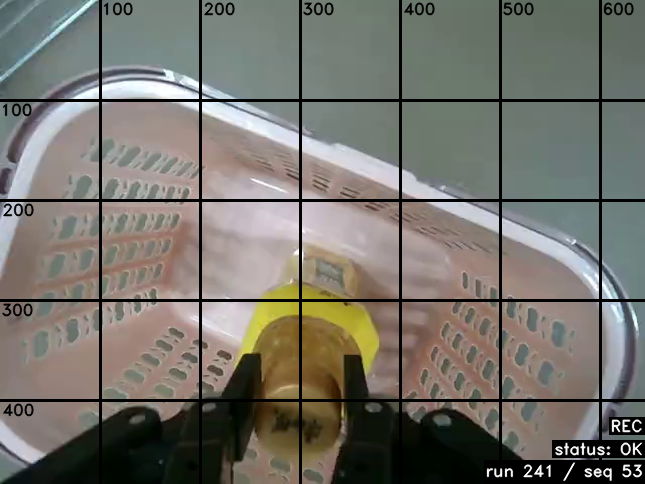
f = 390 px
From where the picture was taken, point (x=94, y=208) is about 21 centimeters away.
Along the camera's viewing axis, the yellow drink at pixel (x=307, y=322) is 17 centimeters out.
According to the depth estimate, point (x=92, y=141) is 19 centimeters from the camera.
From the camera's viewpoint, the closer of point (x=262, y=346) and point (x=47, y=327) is point (x=262, y=346).
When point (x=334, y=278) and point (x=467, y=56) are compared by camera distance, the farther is point (x=467, y=56).
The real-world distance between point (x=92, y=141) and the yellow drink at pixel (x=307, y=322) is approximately 13 centimeters.
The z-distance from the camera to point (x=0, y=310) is 18 centimeters.
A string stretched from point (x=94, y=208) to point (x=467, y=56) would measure 30 centimeters.
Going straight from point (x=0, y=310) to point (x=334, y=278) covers 17 centimeters.
